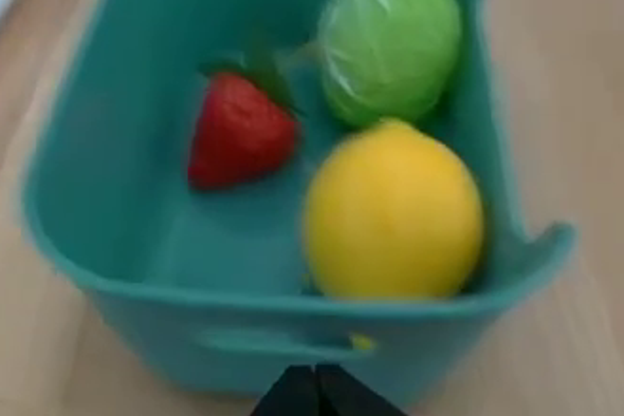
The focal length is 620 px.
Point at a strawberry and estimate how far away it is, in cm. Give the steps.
Position in the image: (245, 132)
Edges: (196, 131), (293, 104)
Size in pixels = sqrt((293 - 196)**2 + (131 - 104)**2) = 101 px
Physical size ~ 3.1 cm
Depth = focal length * physical size / size in pixels = 620 * 3.1 / 101 = 19.0 cm
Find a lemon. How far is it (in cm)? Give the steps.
Position in the image: (393, 211)
Edges: (304, 209), (482, 209)
Size in pixels = 482 - 304 = 178 px
Physical size ~ 4.5 cm
Depth = focal length * physical size / size in pixels = 620 * 4.5 / 178 = 15.7 cm
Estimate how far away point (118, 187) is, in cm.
17.3
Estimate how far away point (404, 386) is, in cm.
14.4
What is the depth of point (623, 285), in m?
0.18
